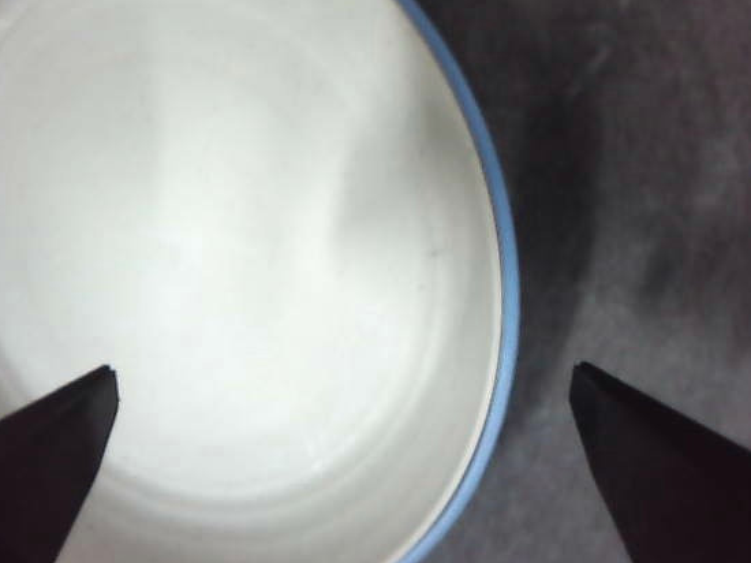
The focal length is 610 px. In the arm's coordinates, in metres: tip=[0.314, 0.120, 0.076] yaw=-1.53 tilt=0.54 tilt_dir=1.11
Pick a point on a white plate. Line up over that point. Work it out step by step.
White plate: pixel (191, 166)
Spot straight below the gripper: (418, 335)
Error right in the picture ≈ -0.073 m
Error up in the picture ≈ 0.042 m
Picture right, in the arm's axes = (cos(yaw), sin(yaw)) = (cos(-1.53), sin(-1.53)) = (0.041, -0.999)
Picture up, in the arm's axes = (-sin(yaw), cos(yaw)) = (0.999, 0.041)
Move = error right × picture right + error up × picture up = -0.073 × (0.041, -0.999) + 0.042 × (0.999, 0.041) = (0.039, 0.075) m
Target = tip + move = (0.314, 0.120) + (0.039, 0.075) = (0.353, 0.195) m
Length of the move = √(0.039² + 0.075²) = 0.085 m
Already lined up (within 0.02 m)? 0.085 ≥ 0.02, so no
